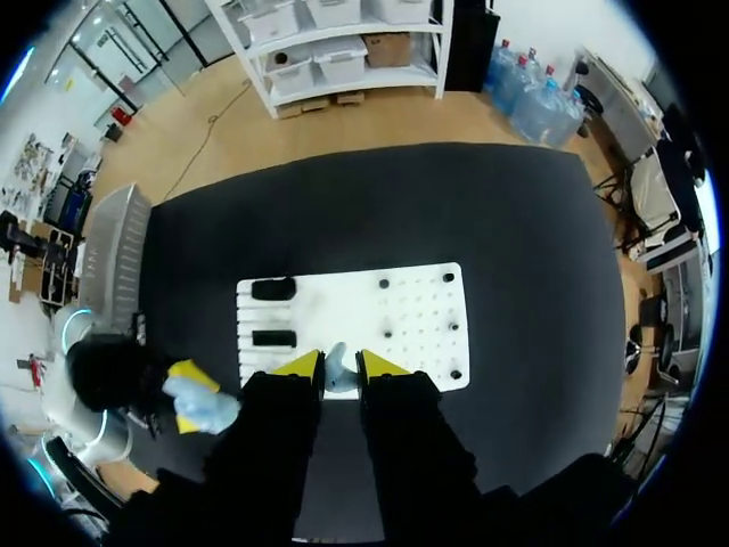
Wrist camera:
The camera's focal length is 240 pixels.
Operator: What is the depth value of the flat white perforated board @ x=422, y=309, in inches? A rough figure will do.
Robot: Estimated at 11 in.
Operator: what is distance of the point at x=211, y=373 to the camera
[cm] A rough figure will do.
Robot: 30 cm or so.
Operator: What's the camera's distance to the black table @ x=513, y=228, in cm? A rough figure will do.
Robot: Depth: 29 cm.
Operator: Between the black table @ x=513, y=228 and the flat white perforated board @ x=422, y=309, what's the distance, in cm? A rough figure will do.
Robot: My estimate is 18 cm.
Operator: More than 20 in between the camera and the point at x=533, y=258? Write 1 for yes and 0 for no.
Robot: 0
